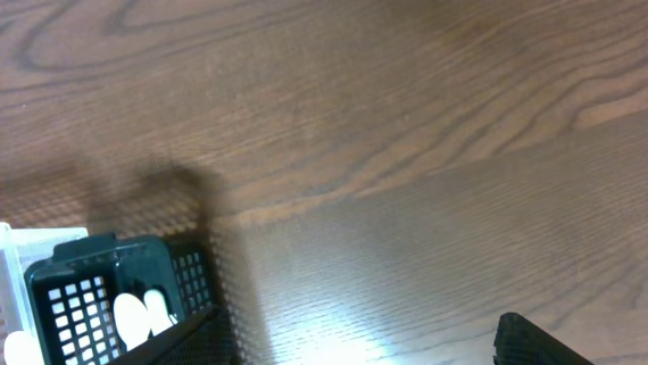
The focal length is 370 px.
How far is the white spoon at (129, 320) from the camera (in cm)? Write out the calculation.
Real span ≈ 3.3 cm
Edge pixels: (116, 325), (148, 314)
Span in pixels = √((148 − 116)² + (325 − 314)²) = 34 px
Distance from the camera = focal length × real span ÷ span in pixels = 370 × 3.3 ÷ 34 = 35.9 cm
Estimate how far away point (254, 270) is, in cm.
37.7
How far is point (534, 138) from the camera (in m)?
0.35
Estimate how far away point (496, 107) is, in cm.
35.6
